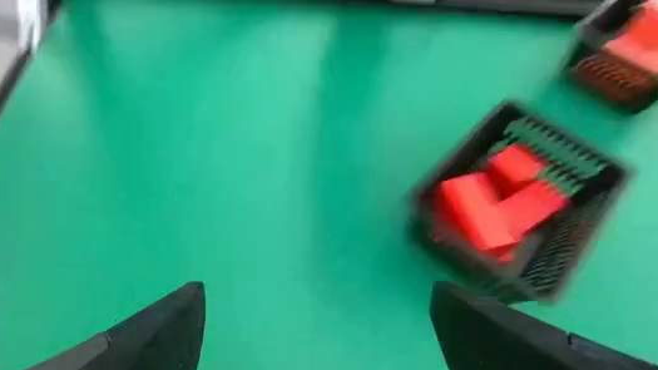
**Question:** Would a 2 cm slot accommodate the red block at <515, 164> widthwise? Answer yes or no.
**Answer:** No

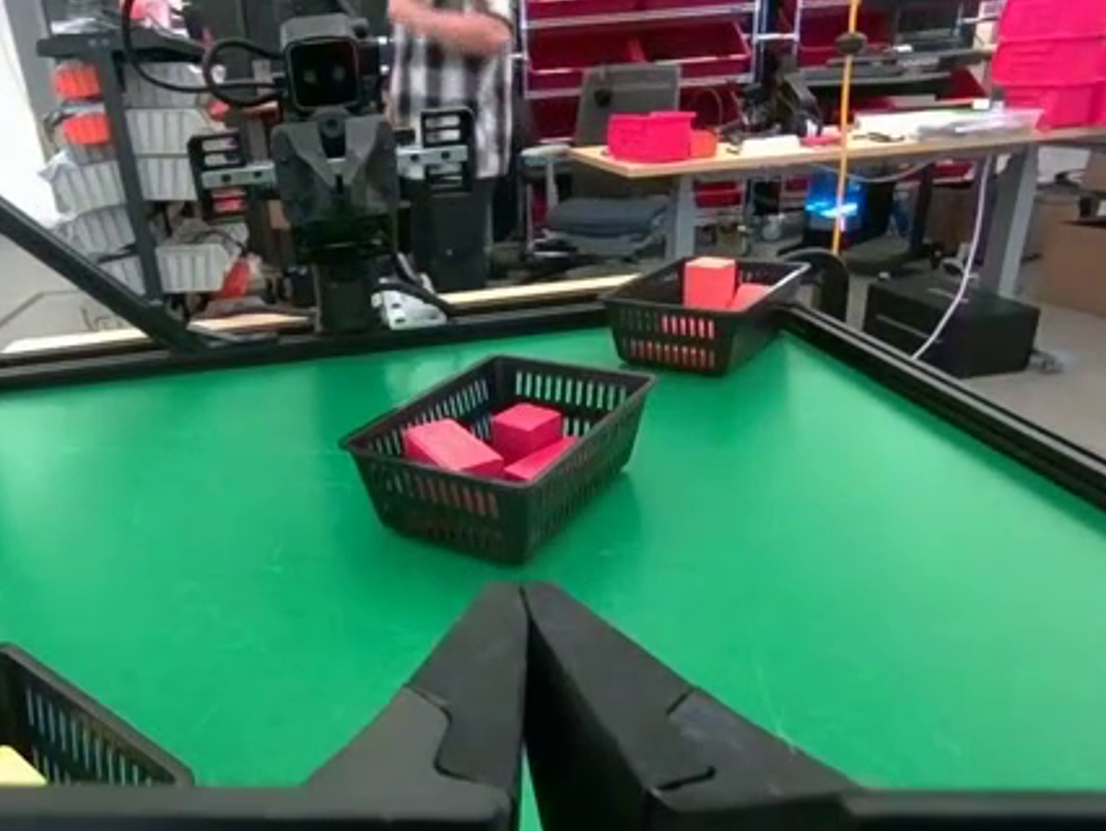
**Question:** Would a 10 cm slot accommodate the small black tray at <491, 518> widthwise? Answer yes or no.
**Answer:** No

